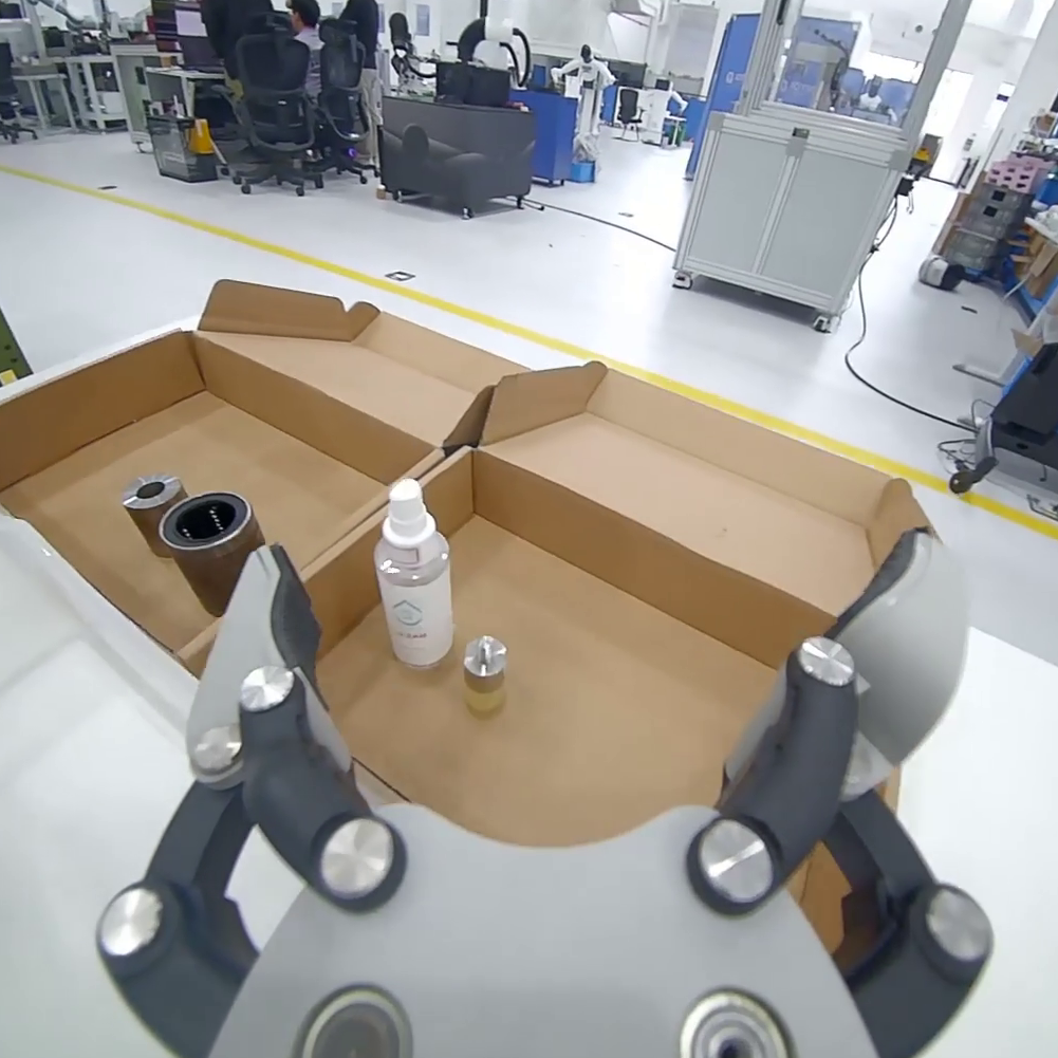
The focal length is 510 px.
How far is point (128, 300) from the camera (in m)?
1.973
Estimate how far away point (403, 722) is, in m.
0.301
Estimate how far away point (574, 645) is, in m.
0.351
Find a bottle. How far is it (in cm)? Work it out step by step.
Location: (415, 589)
Edges: (376, 576), (449, 572)
Size in the image = √((449 - 376)² + (576 - 572)²) = 73 px
Real size ≈ 3.9 cm
Depth = focal length · real size / size in the image = 510 · 3.9 / 73 = 27.2 cm
